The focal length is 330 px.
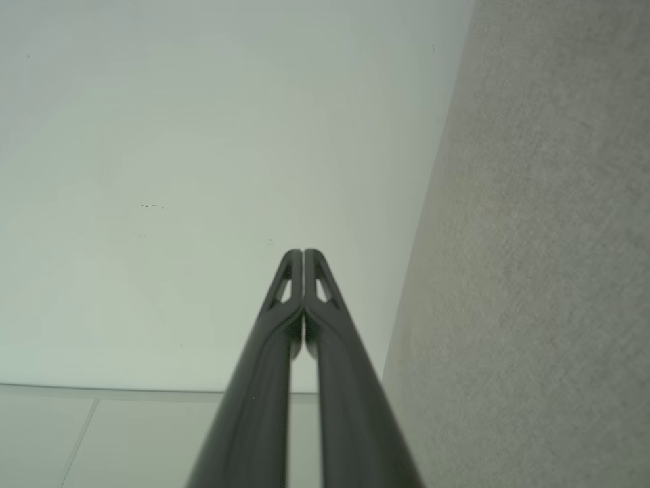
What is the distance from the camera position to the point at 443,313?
318 millimetres

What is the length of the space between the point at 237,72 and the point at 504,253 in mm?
483

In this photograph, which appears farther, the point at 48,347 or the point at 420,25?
the point at 48,347

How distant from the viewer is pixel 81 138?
556 millimetres

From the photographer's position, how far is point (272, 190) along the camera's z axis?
634 millimetres

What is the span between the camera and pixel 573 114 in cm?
17.0

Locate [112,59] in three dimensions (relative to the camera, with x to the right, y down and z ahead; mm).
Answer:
(-341, -296, 492)

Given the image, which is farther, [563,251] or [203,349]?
[203,349]

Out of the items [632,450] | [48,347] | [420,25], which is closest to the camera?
[632,450]

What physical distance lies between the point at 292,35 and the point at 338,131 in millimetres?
166

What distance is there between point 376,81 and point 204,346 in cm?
70.6

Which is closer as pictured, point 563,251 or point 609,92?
point 609,92

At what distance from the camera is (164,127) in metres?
0.561

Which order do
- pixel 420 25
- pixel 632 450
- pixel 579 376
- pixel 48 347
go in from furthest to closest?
1. pixel 48 347
2. pixel 420 25
3. pixel 579 376
4. pixel 632 450

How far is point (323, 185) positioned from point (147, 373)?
70.7cm

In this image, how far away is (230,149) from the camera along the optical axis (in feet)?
1.935

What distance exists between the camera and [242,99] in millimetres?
541

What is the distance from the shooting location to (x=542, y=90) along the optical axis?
0.192 metres

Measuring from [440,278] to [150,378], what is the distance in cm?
86.7

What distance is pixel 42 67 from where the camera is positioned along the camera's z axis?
0.486 metres

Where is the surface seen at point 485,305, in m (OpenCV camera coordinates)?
(0.117, 0.045, 0.248)

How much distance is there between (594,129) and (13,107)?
0.775 metres

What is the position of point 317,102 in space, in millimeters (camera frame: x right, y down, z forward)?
(-14, -240, 552)
